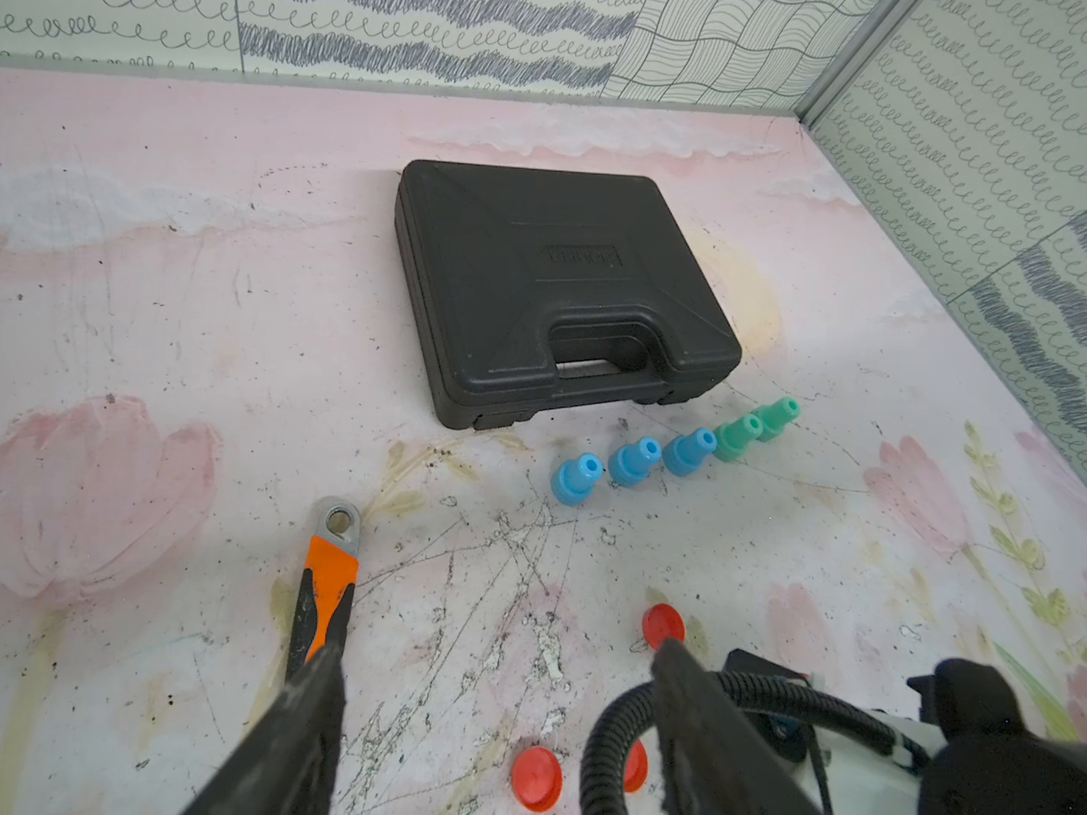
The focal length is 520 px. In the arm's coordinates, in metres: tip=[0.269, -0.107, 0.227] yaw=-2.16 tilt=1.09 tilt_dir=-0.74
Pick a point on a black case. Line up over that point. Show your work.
Black case: at (564, 290)
Going straight down, the gripper lands at: (382, 725)
Gap right in the image ~ 0.087 m
Gap up in the image ~ 0.239 m
Image right, in the arm's axes = (cos(yaw), sin(yaw)) = (cos(-2.16), sin(-2.16)) = (-0.556, -0.831)
Image up, in the arm's axes = (-sin(yaw), cos(yaw)) = (0.831, -0.556)
Move = gap right * image right + gap up * image up = 0.087 * (-0.556, -0.831) + 0.239 * (0.831, -0.556) = (0.150, -0.205) m
New position = tip + move = (0.269, -0.107) + (0.150, -0.205) = (0.419, -0.312) m
Distance to move = sqrt(0.150**2 + (-0.205)**2) = 0.254 m
Lined up already (within 0.02 m)? 0.254 >= 0.02, so no
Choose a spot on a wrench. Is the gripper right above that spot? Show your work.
Wrench: at (326, 570)
Going straight down, the gripper lands at: (382, 725)
Gap right in the image ~ -0.040 m
Gap up in the image ~ 0.066 m
Image right, in the arm's axes = (cos(yaw), sin(yaw)) = (cos(-2.16), sin(-2.16)) = (-0.556, -0.831)
Image up, in the arm's axes = (-sin(yaw), cos(yaw)) = (0.831, -0.556)
Move = gap right * image right + gap up * image up = -0.040 * (-0.556, -0.831) + 0.066 * (0.831, -0.556) = (0.077, -0.003) m
New position = tip + move = (0.269, -0.107) + (0.077, -0.003) = (0.346, -0.110) m
Distance to move = sqrt(0.077**2 + (-0.003)**2) = 0.077 m
Lined up (within 0.02 m)? 0.077 >= 0.02, so no
